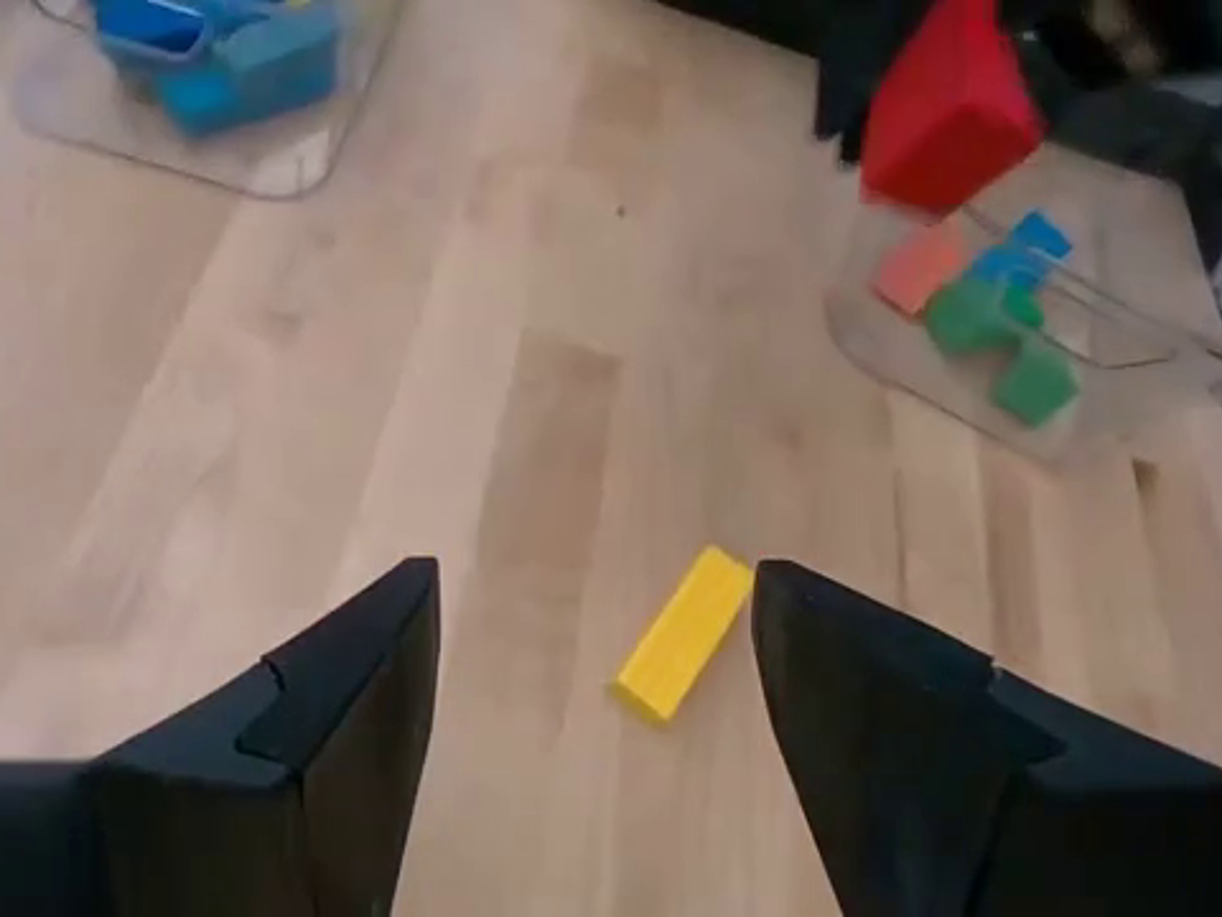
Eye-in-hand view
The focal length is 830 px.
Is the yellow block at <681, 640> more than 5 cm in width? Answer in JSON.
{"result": false}
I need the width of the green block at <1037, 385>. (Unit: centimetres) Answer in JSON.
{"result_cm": 3.3}
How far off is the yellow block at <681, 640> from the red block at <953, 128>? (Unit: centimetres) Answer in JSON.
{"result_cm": 19.6}
